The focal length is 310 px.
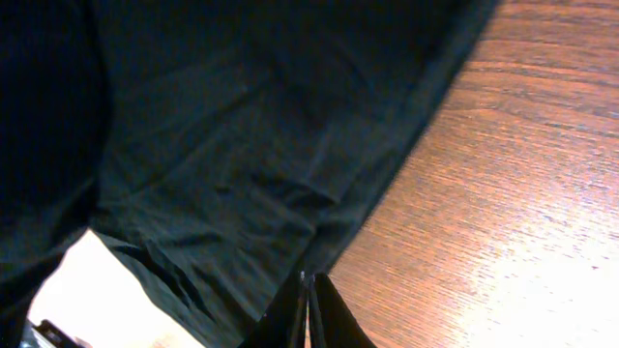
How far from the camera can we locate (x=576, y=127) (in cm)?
10.6

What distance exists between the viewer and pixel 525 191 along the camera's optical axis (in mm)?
120

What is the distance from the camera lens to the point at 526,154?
0.116 meters

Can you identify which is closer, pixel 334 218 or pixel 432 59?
pixel 432 59

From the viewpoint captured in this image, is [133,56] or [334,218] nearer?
[334,218]

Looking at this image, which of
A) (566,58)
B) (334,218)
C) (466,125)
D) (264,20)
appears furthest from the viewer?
(334,218)

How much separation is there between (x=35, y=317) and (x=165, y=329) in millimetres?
489

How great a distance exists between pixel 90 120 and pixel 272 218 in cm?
17.0

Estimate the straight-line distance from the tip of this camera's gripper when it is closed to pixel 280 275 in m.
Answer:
0.110

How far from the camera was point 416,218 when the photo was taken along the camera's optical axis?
0.146 meters

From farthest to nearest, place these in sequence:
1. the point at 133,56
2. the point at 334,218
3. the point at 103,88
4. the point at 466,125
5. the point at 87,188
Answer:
the point at 87,188 → the point at 103,88 → the point at 133,56 → the point at 334,218 → the point at 466,125

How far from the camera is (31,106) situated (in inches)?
8.50

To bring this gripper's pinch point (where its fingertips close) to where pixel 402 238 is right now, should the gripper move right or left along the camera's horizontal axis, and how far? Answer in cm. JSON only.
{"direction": "right", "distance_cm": 4.7}

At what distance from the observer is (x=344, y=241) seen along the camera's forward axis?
17.0 centimetres

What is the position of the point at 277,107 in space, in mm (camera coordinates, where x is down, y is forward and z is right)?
(-34, 161, -15)

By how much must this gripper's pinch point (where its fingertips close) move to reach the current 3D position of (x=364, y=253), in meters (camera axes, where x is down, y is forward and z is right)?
(0.008, 0.073, 0.031)

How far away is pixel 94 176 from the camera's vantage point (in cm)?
26.7

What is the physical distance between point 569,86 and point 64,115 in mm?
295

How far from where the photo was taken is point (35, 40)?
208 mm

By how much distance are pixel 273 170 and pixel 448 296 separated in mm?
110

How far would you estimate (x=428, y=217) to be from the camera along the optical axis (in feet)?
0.469

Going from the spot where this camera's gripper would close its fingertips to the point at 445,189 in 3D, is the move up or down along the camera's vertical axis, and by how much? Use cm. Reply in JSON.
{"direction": "up", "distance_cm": 2.8}

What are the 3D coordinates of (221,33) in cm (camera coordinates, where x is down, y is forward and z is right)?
(-7.2, 16.0, -4.3)

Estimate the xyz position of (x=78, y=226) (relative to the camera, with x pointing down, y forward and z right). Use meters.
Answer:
(0.050, 0.293, -0.214)

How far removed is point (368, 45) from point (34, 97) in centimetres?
23.0

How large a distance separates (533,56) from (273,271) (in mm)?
172

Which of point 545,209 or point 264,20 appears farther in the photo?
point 264,20
